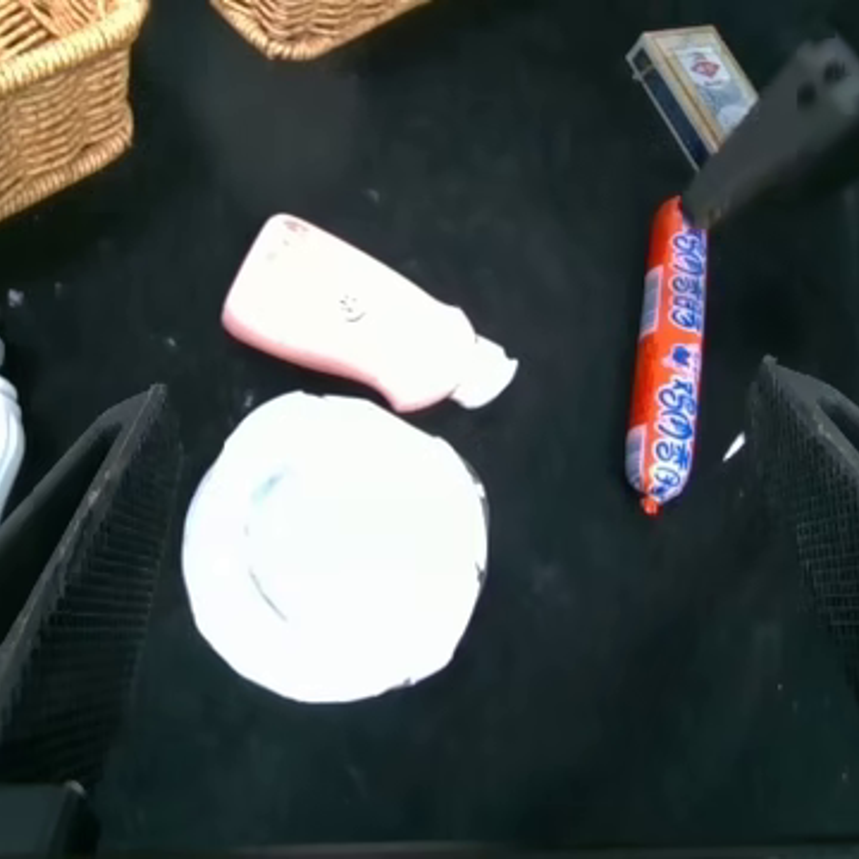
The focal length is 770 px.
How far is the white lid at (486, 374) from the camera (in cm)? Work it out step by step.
Actual span ≈ 2.7 cm
Opposite edges: (473, 405), (499, 346)
Apparent span = sqrt((499 - 473)^2 + (405 - 346)^2) = 64 px
Depth = focal length * actual span / apparent span = 770 * 2.7 / 64 = 32.5 cm
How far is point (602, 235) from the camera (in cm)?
39.1
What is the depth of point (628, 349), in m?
0.368
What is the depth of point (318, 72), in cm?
36.7
